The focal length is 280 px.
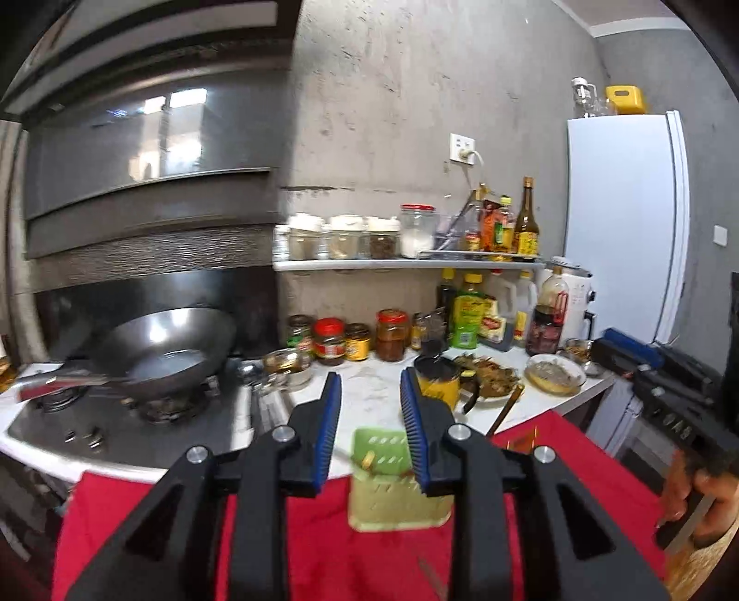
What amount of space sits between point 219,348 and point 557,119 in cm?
138.5

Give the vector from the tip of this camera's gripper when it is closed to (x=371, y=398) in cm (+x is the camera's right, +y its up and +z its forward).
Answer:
(0.5, -16.0, 48.6)

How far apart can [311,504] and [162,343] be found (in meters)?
0.52

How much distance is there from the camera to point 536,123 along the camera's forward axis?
2.480ft

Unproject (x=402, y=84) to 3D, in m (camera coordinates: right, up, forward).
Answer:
(0.096, 0.640, 0.610)

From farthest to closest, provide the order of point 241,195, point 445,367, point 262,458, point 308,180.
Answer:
point 308,180 > point 241,195 > point 445,367 > point 262,458

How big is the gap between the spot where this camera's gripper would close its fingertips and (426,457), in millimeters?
61

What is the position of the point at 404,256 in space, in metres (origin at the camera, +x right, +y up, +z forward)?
(0.087, 0.135, 0.685)

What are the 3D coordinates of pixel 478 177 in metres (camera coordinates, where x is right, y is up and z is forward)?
(0.342, 0.416, 0.770)

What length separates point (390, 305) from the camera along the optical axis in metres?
0.82

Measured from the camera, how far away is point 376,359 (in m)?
0.79

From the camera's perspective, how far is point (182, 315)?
1.975 feet

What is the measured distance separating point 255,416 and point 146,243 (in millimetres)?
521

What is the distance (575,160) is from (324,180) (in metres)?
1.00

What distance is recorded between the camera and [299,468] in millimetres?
69

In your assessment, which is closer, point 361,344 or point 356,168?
point 356,168

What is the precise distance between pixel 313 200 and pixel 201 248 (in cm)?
31.0

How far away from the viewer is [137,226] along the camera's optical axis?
0.50 meters

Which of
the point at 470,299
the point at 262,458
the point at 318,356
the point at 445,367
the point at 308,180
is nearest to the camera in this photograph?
the point at 262,458

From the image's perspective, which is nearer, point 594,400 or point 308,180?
point 308,180

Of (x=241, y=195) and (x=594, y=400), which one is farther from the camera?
(x=594, y=400)

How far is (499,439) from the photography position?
47.2cm

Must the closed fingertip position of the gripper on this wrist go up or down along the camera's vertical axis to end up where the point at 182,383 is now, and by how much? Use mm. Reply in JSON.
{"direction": "down", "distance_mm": 88}

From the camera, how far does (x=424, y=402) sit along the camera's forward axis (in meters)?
0.10

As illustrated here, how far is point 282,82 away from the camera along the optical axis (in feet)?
1.58

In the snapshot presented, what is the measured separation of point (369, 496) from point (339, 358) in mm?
485

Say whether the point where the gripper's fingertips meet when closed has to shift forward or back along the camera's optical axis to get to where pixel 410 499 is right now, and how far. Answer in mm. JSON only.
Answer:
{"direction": "forward", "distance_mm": 150}
